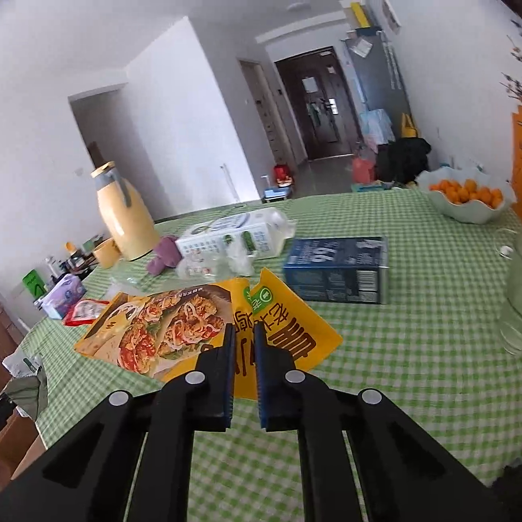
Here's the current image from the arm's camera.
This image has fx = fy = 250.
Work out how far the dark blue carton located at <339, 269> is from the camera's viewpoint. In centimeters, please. 27cm.
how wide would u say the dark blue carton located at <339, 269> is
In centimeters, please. That'd be about 8cm.
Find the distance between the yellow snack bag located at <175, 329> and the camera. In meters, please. Its depth is about 0.15m.
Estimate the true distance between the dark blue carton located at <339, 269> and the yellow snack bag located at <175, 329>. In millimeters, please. Roughly 199mm.
